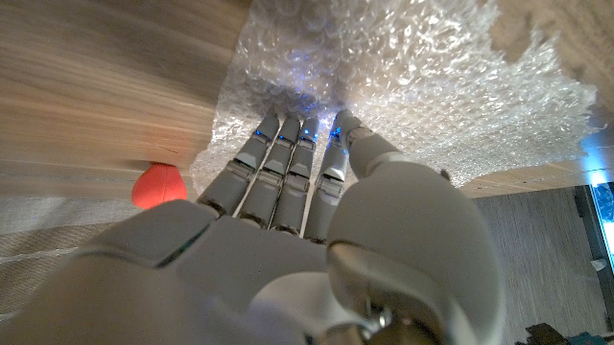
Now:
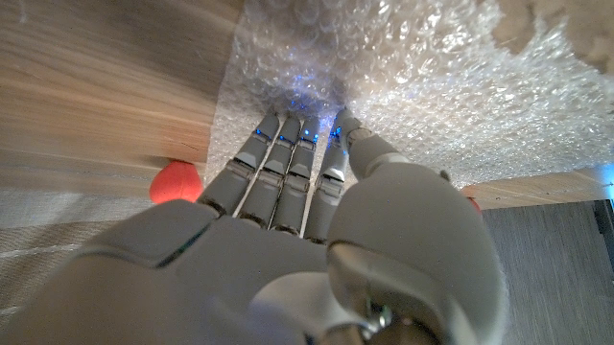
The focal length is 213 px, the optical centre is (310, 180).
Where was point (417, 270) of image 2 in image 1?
on the gripper
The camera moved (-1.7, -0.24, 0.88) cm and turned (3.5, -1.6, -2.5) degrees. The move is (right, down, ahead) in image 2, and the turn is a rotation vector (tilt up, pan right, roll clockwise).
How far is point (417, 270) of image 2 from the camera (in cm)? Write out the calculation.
Match in image 1: it moves with the camera, so can't triangulate
Estimated depth ≈ 4.6 cm
